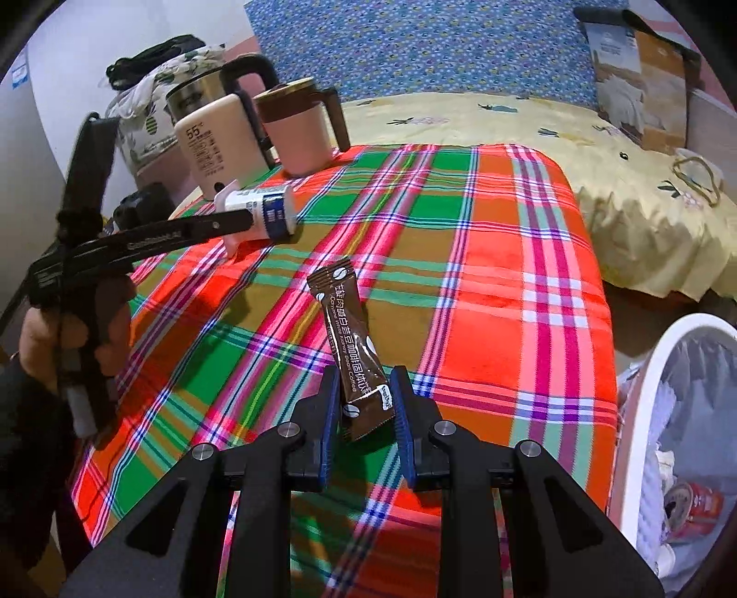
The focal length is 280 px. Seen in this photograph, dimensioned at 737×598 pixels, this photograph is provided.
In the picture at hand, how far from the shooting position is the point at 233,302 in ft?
0.672

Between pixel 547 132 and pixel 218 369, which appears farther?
pixel 547 132

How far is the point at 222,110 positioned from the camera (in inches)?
12.26

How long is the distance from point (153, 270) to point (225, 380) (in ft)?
0.789

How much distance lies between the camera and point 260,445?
0.069 metres

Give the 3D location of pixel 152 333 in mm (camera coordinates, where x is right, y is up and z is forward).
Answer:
(-188, -25, 207)

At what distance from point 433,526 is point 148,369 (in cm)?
22.4

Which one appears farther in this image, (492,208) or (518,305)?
(492,208)

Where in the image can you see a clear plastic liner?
(698,406)

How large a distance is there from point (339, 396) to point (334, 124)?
0.328 m

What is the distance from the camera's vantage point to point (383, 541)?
3.36 inches

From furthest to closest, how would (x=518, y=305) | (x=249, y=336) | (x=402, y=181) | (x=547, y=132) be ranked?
(x=547, y=132)
(x=402, y=181)
(x=249, y=336)
(x=518, y=305)

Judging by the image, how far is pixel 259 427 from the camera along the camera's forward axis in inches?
5.21

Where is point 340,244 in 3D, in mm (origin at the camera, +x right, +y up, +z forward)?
(-15, 50, 223)

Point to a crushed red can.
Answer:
(691, 506)

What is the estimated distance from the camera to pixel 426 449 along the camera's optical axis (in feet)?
0.237

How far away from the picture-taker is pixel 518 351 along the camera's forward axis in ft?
0.420

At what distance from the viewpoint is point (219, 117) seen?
0.314 m

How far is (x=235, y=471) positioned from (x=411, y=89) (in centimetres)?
145.1
